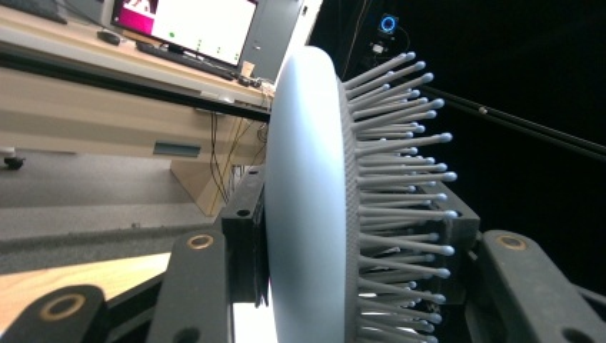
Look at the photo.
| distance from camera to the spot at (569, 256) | 90.1 centimetres. |
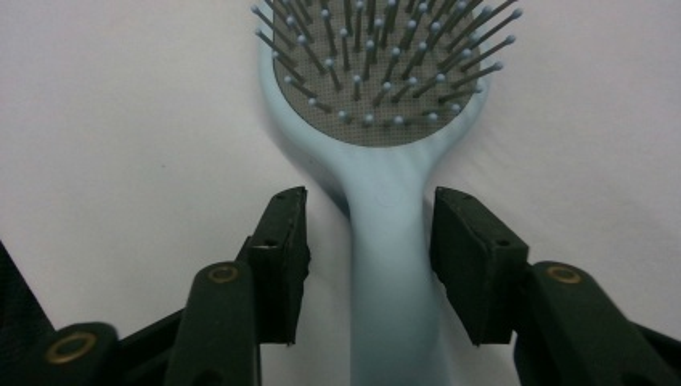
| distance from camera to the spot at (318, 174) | 12.2 centimetres. |
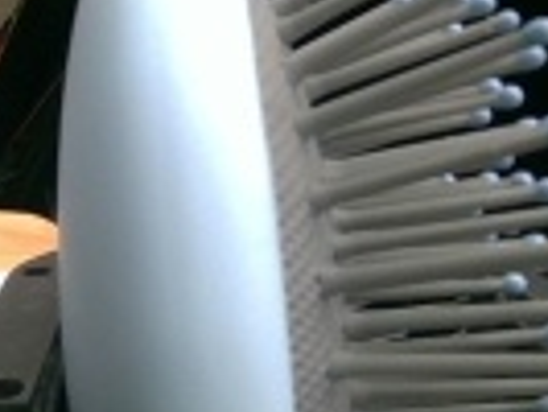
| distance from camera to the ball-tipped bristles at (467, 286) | 8.3 centimetres. |
